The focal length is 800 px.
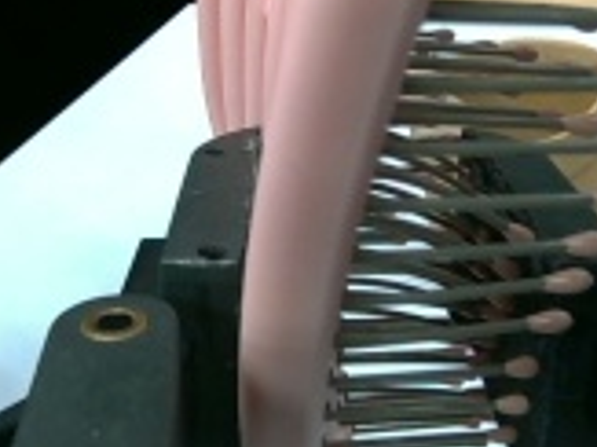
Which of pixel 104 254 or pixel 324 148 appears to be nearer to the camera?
pixel 324 148

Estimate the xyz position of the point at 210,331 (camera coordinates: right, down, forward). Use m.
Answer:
(-0.009, 0.010, 0.078)

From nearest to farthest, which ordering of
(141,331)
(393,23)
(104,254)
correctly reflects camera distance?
(393,23) < (141,331) < (104,254)

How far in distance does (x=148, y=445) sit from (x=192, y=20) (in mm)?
632

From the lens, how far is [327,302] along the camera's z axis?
64mm

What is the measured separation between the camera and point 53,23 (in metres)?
1.385

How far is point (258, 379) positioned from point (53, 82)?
1449mm

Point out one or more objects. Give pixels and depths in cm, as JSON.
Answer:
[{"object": "brush", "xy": [327, 258], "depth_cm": 6.1}]

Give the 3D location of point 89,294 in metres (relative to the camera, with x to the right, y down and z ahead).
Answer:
(-0.113, 0.038, 0.437)

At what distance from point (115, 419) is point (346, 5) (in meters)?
0.035

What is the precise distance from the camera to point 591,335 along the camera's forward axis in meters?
0.081

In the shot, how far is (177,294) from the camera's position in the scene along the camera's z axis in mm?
78

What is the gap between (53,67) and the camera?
1413 millimetres

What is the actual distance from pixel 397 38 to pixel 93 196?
0.482m

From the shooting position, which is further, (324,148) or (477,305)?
(477,305)

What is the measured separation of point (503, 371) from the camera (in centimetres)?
8.1

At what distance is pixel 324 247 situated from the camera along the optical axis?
0.060 m

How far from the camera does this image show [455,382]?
83 mm
